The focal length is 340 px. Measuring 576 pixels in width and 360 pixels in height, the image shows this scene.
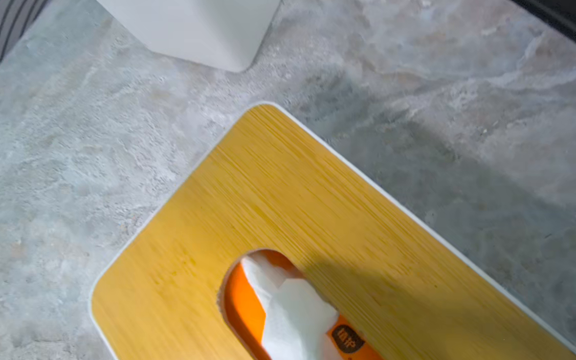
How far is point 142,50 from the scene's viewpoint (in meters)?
0.350

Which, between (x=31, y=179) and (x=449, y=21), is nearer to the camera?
(x=449, y=21)

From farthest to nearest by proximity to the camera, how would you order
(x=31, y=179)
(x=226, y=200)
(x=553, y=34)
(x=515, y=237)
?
(x=31, y=179) → (x=553, y=34) → (x=515, y=237) → (x=226, y=200)

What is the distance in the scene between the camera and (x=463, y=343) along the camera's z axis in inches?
4.65

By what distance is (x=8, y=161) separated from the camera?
0.365 m

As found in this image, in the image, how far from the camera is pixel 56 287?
29.7cm

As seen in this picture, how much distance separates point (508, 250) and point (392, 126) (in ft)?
0.339

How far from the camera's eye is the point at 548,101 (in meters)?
0.214

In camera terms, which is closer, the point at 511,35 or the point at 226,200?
the point at 226,200

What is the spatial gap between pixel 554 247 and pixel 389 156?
4.27 inches

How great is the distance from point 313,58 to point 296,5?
2.13 inches

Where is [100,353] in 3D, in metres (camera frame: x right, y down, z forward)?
(-0.142, 0.123, 0.265)

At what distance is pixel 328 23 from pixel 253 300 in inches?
8.65

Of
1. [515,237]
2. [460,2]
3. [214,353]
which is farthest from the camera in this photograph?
[460,2]

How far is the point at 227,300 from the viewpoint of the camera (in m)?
0.148

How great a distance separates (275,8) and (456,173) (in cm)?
19.6

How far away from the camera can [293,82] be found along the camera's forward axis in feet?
0.904

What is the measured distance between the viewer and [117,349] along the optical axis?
15.4cm

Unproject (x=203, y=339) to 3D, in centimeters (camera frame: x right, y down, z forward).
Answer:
(-3.4, 6.2, 14.2)

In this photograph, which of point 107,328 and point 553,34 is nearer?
point 107,328

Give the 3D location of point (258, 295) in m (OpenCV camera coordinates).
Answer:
(-0.011, 0.043, 0.137)

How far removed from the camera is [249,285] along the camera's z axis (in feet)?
0.468

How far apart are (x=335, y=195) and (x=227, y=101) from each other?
175mm
